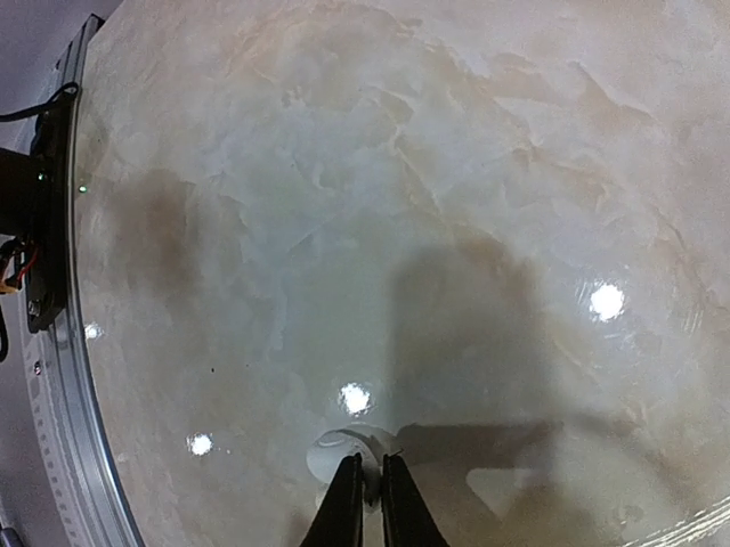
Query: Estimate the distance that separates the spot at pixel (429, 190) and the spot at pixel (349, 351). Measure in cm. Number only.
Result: 5.1
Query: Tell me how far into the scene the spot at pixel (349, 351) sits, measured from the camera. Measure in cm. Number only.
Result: 11.2
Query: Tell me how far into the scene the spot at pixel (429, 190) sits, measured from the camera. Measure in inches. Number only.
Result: 4.2
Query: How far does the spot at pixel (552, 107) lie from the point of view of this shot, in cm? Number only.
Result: 9.4
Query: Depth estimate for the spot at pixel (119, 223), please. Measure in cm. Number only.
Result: 17.4
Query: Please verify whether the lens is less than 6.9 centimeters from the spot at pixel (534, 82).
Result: No
